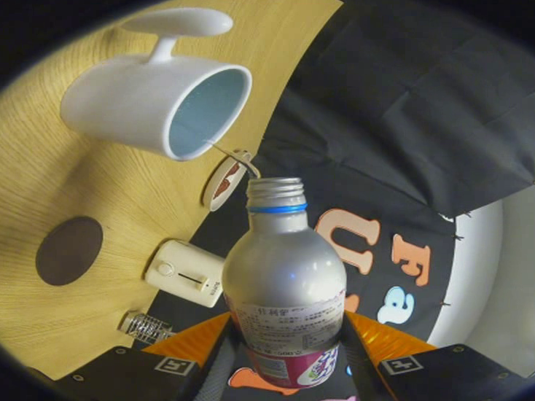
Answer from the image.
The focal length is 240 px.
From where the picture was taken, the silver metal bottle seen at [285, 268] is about 3.9 inches away.
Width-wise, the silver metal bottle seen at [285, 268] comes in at 2.4 inches.
